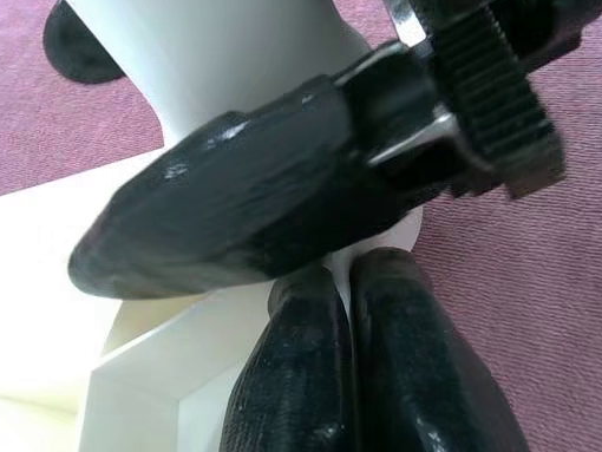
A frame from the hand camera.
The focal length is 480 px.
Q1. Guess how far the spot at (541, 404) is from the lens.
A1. 125 mm.

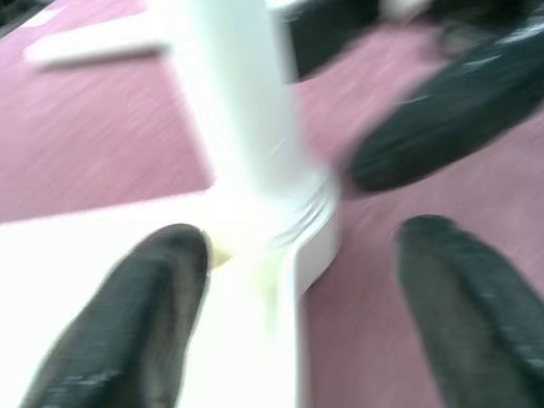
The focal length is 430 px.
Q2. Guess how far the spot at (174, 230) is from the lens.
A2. 95 mm.

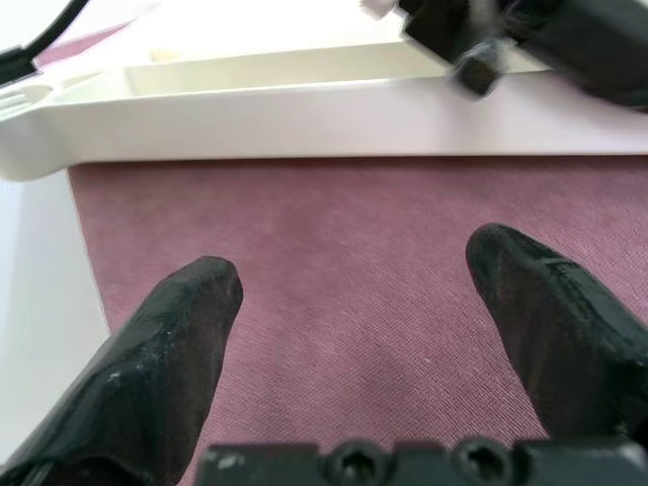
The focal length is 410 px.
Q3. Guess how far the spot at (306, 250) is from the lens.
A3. 197 mm.

